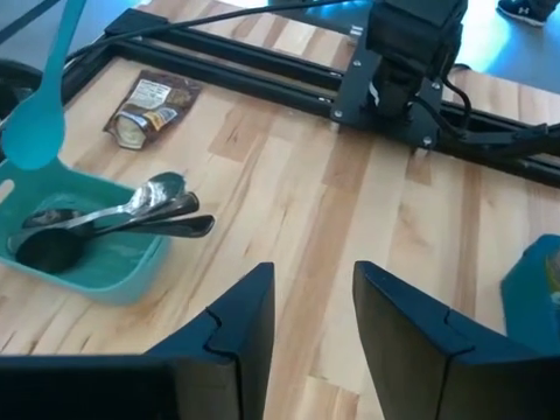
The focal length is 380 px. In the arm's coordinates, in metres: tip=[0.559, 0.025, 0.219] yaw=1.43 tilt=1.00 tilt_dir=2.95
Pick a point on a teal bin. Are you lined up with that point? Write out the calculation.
Teal bin: at (65, 190)
Where the gripper would land, going straight down: (278, 415)
Error right in the picture: about -0.211 m
Error up in the picture: about 0.189 m
Picture right, in the arm's axes = (cos(yaw), sin(yaw)) = (cos(1.43), sin(1.43)) = (0.140, 0.990)
Picture up, in the arm's axes = (-sin(yaw), cos(yaw)) = (-0.990, 0.140)
Move = error right * picture right + error up * picture up = -0.211 * (0.140, 0.990) + 0.189 * (-0.990, 0.140) = (-0.217, -0.182) m
Target = tip + move = (0.559, 0.025) + (-0.217, -0.182) = (0.342, -0.157) m
Length of the move = sqrt((-0.217)^2 + (-0.182)^2) = 0.283 m
Lined up (within 0.02 m)? 0.283 >= 0.02, so no
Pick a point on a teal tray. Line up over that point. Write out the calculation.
Teal tray: at (537, 322)
Where the gripper would land, going straight down: (278, 415)
Error right in the picture: about 0.201 m
Error up in the picture: about 0.059 m
Picture right, in the arm's axes = (cos(yaw), sin(yaw)) = (cos(1.43), sin(1.43)) = (0.140, 0.990)
Picture up, in the arm's axes = (-sin(yaw), cos(yaw)) = (-0.990, 0.140)
Move = error right * picture right + error up * picture up = 0.201 * (0.140, 0.990) + 0.059 * (-0.990, 0.140) = (-0.030, 0.207) m
Target = tip + move = (0.559, 0.025) + (-0.030, 0.207) = (0.529, 0.232) m
Length of the move = sqrt((-0.030)^2 + 0.207^2) = 0.209 m
Already lined up (within 0.02 m)? 0.209 >= 0.02, so no
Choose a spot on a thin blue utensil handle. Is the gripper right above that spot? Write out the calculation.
Thin blue utensil handle: at (65, 36)
Where the gripper would land, going straight down: (278, 415)
Error right in the picture: about -0.132 m
Error up in the picture: about 0.157 m
Picture right, in the arm's axes = (cos(yaw), sin(yaw)) = (cos(1.43), sin(1.43)) = (0.140, 0.990)
Picture up, in the arm's axes = (-sin(yaw), cos(yaw)) = (-0.990, 0.140)
Move = error right * picture right + error up * picture up = -0.132 * (0.140, 0.990) + 0.157 * (-0.990, 0.140) = (-0.174, -0.109) m
Target = tip + move = (0.559, 0.025) + (-0.174, -0.109) = (0.385, -0.084) m
Length of the move = sqrt((-0.174)^2 + (-0.109)^2) = 0.205 m
Lined up (within 0.02 m)? 0.205 >= 0.02, so no
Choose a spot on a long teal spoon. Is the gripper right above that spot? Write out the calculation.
Long teal spoon: at (34, 127)
Where the gripper would land, going straight down: (278, 415)
Error right in the picture: about -0.172 m
Error up in the picture: about 0.147 m
Picture right, in the arm's axes = (cos(yaw), sin(yaw)) = (cos(1.43), sin(1.43)) = (0.140, 0.990)
Picture up, in the arm's axes = (-sin(yaw), cos(yaw)) = (-0.990, 0.140)
Move = error right * picture right + error up * picture up = -0.172 * (0.140, 0.990) + 0.147 * (-0.990, 0.140) = (-0.170, -0.150) m
Target = tip + move = (0.559, 0.025) + (-0.170, -0.150) = (0.389, -0.125) m
Length of the move = sqrt((-0.170)^2 + (-0.150)^2) = 0.227 m
Lined up (within 0.02 m)? 0.227 >= 0.02, so no
